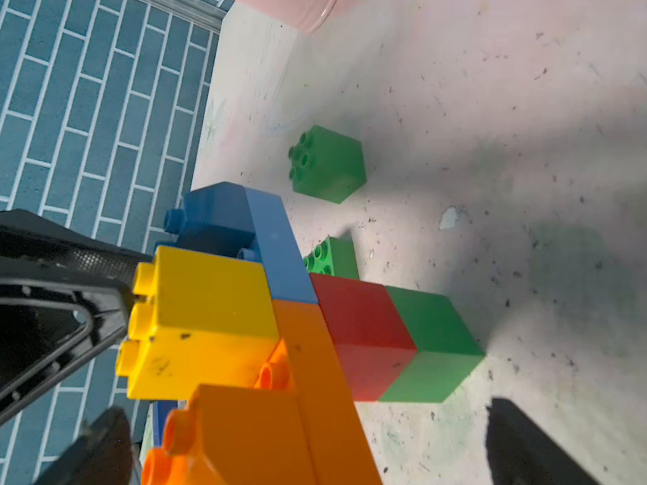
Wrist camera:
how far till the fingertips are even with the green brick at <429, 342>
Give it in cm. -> Along the tool axis, the green brick at <429, 342> sits beyond the tool tip by 6.0 centimeters.
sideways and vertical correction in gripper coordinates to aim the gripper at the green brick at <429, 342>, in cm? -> The sideways and vertical offset from the gripper's axis to the green brick at <429, 342> is 5.1 centimeters to the right and 3.9 centimeters down.
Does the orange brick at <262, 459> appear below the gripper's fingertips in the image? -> Yes.
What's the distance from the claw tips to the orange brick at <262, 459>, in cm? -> The orange brick at <262, 459> is located 1.2 centimeters from the end effector's fingertips.
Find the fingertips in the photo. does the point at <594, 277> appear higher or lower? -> In the photo, the point at <594, 277> appears higher than the fingertips.
